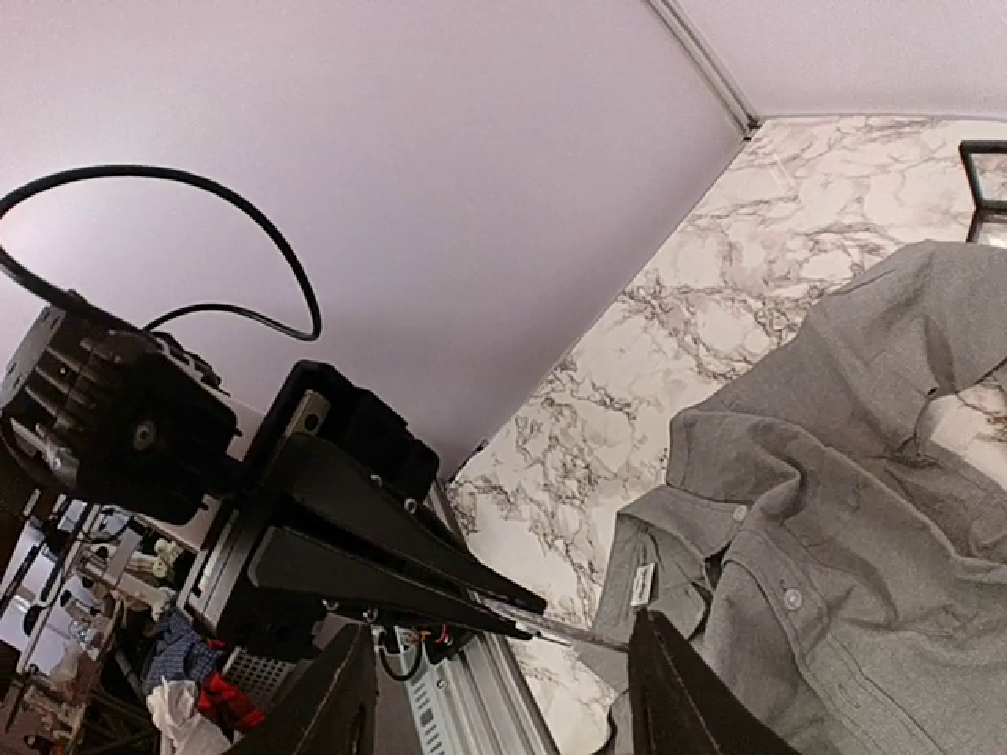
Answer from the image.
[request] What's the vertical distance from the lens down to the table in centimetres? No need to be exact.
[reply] 35
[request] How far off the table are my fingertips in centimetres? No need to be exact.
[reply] 28
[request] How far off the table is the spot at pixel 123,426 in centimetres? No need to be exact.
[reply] 36
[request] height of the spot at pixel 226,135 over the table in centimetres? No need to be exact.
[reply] 49
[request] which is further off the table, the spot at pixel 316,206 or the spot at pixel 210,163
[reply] spot at pixel 210,163
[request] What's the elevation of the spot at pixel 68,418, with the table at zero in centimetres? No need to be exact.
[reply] 37
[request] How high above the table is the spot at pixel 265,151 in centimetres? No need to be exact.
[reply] 44
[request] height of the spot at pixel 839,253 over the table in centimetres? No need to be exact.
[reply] 0
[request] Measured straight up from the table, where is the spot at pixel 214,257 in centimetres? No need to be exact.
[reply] 41
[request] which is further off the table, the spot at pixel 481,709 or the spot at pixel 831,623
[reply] spot at pixel 831,623
